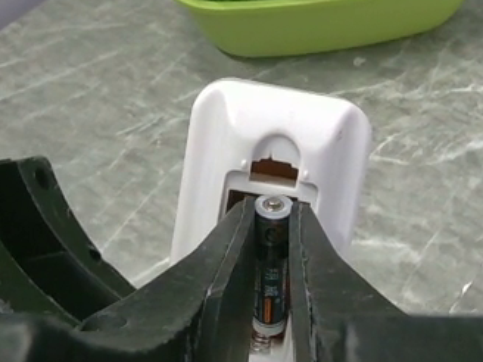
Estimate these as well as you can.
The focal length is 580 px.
Query: What distance is the black battery located at [271, 289] from the robot's fingertips, in centimetres?
Result: 1.9 cm
